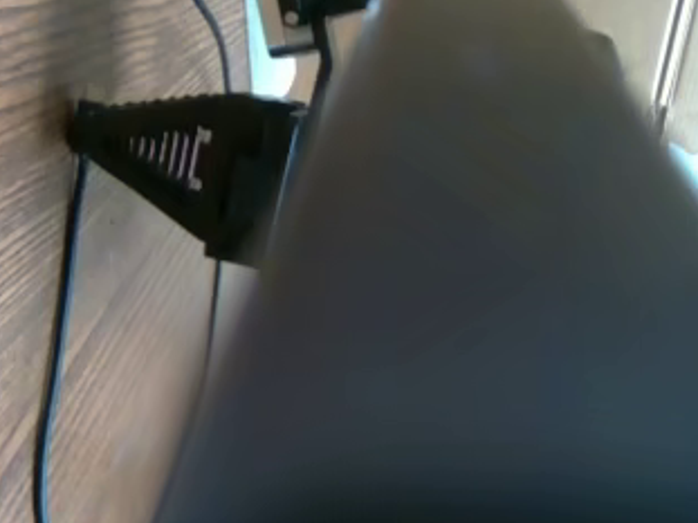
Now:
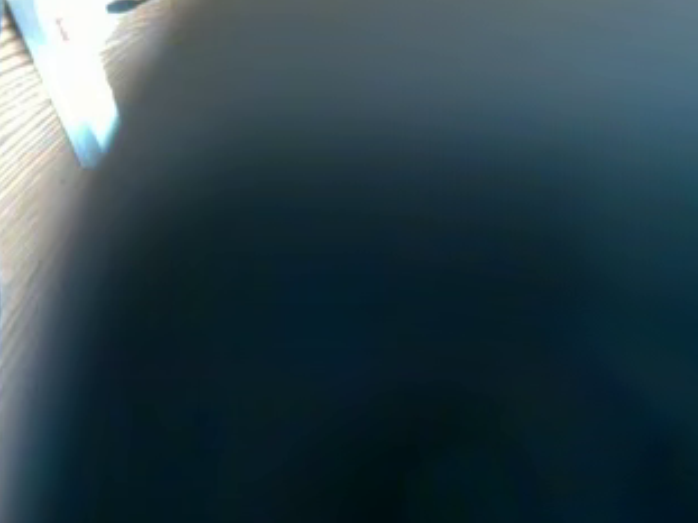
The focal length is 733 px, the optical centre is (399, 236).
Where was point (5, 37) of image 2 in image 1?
out of view
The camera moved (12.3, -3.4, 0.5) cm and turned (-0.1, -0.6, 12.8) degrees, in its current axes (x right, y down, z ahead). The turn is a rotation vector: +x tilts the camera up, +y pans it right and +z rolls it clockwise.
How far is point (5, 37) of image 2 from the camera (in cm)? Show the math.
Same point in image 1: out of view, so can't triangulate
Depth ≈ 51.4 cm
